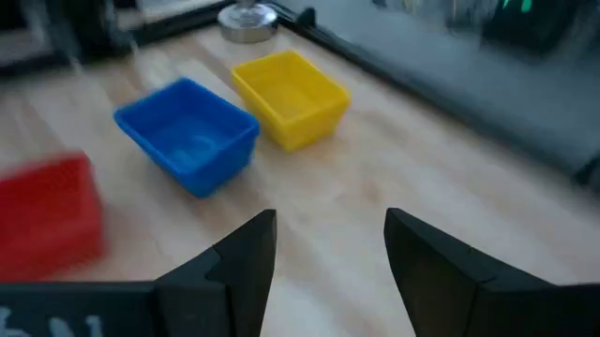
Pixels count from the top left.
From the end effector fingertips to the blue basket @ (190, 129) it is 16.4in.
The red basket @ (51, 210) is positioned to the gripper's left.
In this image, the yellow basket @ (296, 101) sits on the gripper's left.
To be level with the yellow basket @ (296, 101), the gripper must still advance 16.8in.
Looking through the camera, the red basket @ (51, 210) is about 14.3in away.
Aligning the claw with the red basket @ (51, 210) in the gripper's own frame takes 12.2in left and 4.6in down.
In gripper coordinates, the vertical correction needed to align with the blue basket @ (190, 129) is 2.1in down.
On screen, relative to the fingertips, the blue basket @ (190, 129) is higher.
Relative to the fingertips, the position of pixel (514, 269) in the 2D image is lower.
